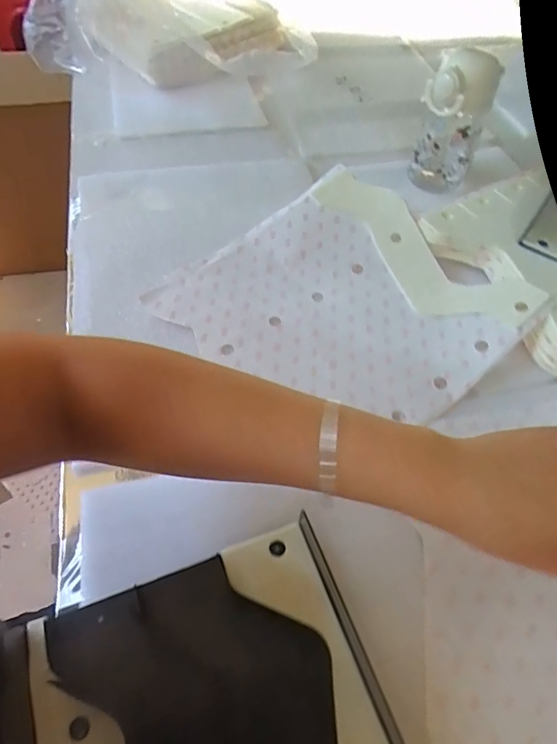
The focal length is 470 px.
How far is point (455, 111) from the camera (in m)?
0.51
